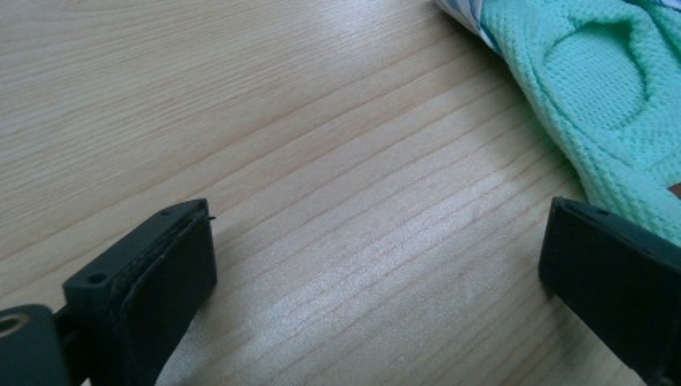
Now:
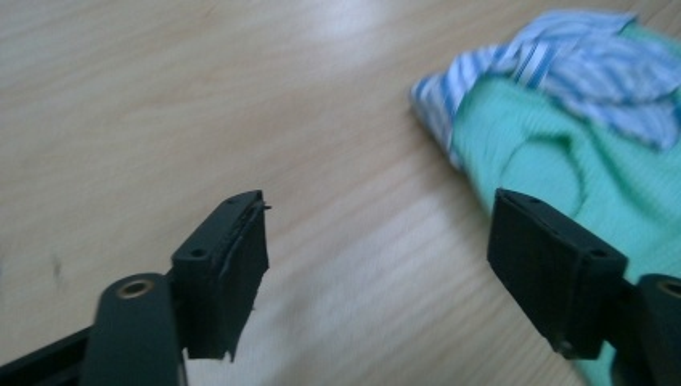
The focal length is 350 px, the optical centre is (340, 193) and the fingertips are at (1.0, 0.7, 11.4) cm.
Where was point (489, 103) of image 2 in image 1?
out of view
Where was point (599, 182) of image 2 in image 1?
[667, 81]
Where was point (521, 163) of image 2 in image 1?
[568, 54]
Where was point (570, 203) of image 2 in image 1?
[630, 101]
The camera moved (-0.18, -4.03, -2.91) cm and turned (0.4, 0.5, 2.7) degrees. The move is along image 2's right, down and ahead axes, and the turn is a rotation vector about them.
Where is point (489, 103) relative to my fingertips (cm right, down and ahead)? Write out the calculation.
Match in image 1: out of view, so can't triangulate
Estimated depth ≈ 16.9 cm
Right of the camera = (x − centre x) × depth ÷ focal length = (489 − 340) × 16.9 ÷ 350 = 7.2 cm
Down from the camera = (y − centre y) × depth ÷ focal length = (103 − 193) × 16.9 ÷ 350 = -4.3 cm
From the fingertips = (right, down, depth) − fingertips = (7.2, -4.3, 16.9) − (1.0, 0.7, 11.4) = (6.2, -5.0, 5.5) cm
Between the fingers? no
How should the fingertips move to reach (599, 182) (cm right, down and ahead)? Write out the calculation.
Match in image 1: (667, 81)
Lens distortion: small
Without the rotation = (667, 81) rotated by (-0.4, -0.5, -2.7) degrees = (655, 70)
Parallax in y = 70 − 182 = -112 px
Pixels from centre = 70 − 193 = -123 px
Depth = (focal length × move down − pixels from centre × move ahead) ÷ parallax = (350 × (-4.03) − (-123) × (-2.91)) ÷ (-112) = (-1410.5 − 357.93) ÷ (-112) = -1768.43 ÷ (-112) = 15.8 cm
Right of the camera = (x − centre x) × depth ÷ focal length = (599 − 340) × 15.8 ÷ 350 = 11.7 cm
Down from the camera = (y − centre y) × depth ÷ focal length = (182 − 193) × 15.8 ÷ 350 = -0.5 cm
From the fingertips = (right, down, depth) − fingertips = (11.7, -0.5, 15.8) − (1.0, 0.7, 11.4) = (10.7, -1.2, 4.4) cm
Between the fingers? no
